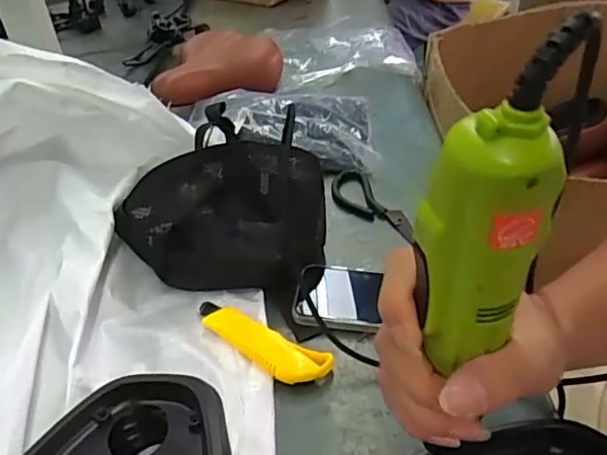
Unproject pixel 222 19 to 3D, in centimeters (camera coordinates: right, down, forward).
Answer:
(-18.3, -47.3, 127.5)

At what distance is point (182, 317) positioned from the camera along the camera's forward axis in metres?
0.576

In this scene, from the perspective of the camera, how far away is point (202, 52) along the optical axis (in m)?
0.930

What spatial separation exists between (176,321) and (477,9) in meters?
1.678

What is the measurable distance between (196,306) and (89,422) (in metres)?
0.184

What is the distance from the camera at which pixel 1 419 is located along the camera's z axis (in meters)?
0.431

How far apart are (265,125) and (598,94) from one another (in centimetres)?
69.5

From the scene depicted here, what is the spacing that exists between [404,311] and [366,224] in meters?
0.419

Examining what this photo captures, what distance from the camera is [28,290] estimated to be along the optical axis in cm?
54.9

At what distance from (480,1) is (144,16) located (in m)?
1.137

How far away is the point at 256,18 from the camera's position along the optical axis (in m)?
1.290

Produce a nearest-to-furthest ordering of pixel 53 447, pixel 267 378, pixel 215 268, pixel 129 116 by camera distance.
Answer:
pixel 53 447, pixel 267 378, pixel 215 268, pixel 129 116

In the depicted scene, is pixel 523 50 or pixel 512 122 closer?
pixel 512 122

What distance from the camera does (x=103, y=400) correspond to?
41.6cm

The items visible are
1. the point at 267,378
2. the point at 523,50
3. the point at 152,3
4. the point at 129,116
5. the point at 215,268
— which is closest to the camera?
the point at 267,378

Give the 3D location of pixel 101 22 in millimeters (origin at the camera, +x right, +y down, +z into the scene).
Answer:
(-444, -451, 1233)

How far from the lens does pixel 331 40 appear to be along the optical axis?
1.086 meters

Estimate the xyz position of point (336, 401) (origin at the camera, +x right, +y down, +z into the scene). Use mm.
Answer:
(28, 152, 489)

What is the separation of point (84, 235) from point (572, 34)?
48.5cm

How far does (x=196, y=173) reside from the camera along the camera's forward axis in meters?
0.594

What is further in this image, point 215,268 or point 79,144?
point 79,144

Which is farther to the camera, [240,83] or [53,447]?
[240,83]

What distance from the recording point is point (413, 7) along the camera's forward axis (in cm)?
167.6
